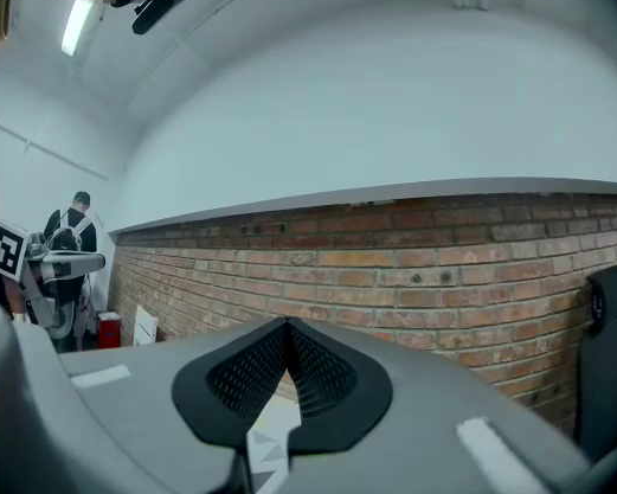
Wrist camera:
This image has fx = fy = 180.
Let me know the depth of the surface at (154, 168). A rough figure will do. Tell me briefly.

Close to 102cm.

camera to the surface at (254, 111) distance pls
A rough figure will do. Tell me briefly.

I'd say 66cm.

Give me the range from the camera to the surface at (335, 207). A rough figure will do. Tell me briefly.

It's roughly 60cm from the lens.

